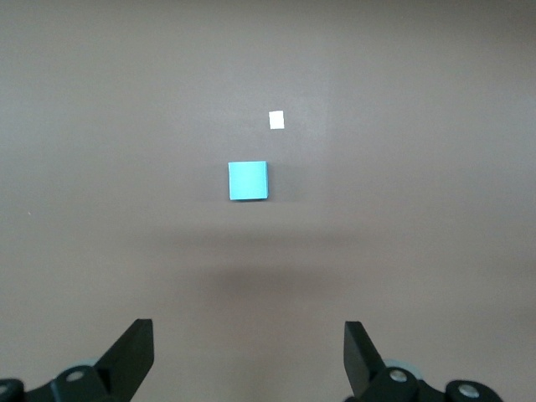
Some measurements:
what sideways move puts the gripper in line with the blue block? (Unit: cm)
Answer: left: 2.6
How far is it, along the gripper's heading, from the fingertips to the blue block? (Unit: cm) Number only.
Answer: 37.1
